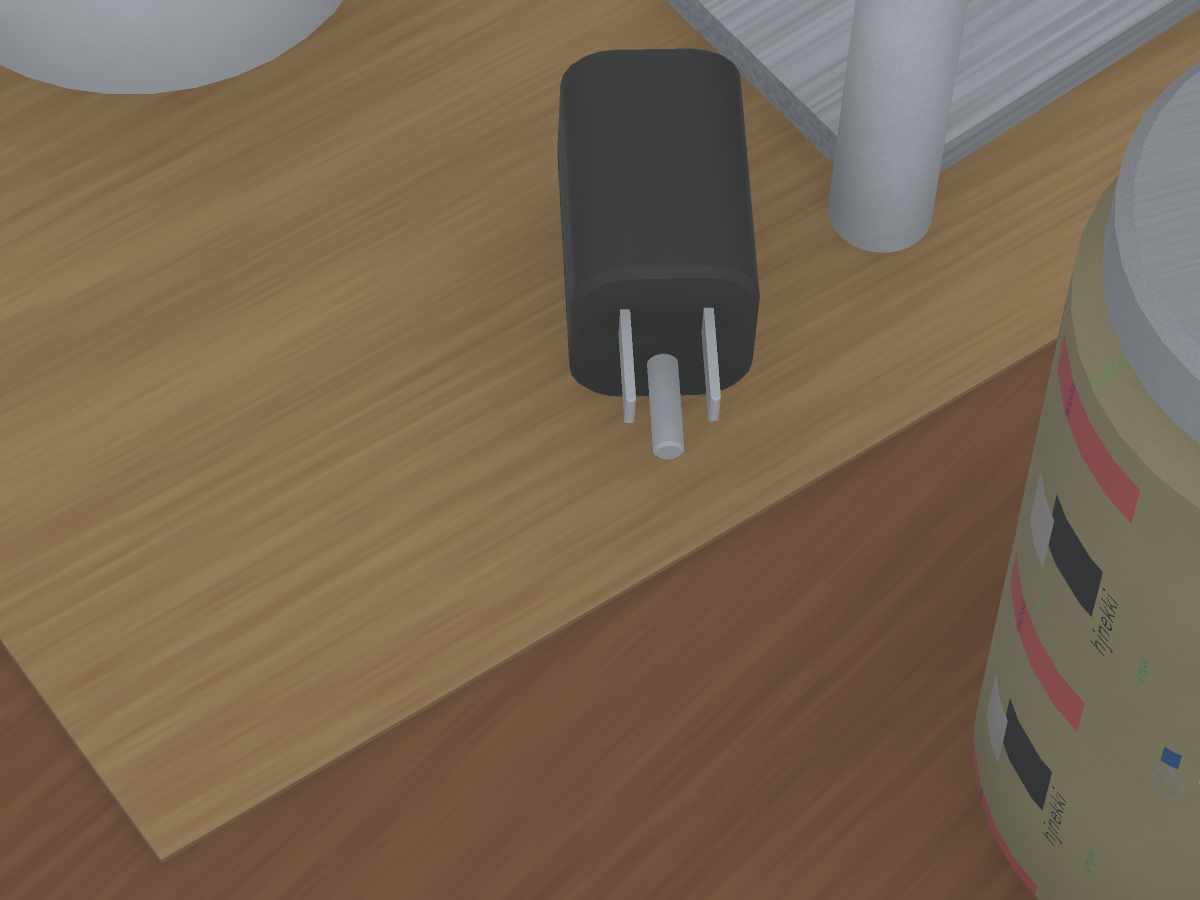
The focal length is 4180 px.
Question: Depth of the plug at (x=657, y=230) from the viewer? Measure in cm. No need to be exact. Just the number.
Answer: 63

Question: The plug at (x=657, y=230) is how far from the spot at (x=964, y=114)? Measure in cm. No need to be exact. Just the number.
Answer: 7

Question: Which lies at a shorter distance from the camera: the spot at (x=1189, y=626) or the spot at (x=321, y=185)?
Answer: spot at (x=1189, y=626)

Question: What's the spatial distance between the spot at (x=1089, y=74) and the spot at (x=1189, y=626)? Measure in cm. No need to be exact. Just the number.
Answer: 19

